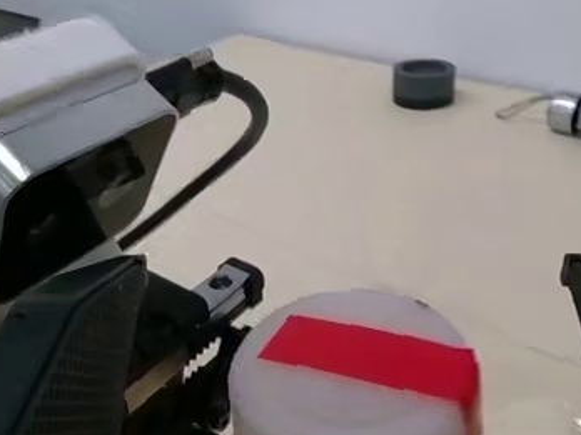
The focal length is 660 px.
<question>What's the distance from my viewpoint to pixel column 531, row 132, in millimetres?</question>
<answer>622 millimetres</answer>
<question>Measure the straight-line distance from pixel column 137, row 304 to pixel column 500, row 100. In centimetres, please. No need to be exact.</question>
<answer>66 centimetres</answer>
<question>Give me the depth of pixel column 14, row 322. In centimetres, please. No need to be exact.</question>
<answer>7 centimetres</answer>
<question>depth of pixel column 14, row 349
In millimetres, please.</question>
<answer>70 millimetres</answer>
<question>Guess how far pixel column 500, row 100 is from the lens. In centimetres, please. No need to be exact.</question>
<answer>70 centimetres</answer>
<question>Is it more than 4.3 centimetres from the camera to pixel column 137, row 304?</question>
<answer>yes</answer>
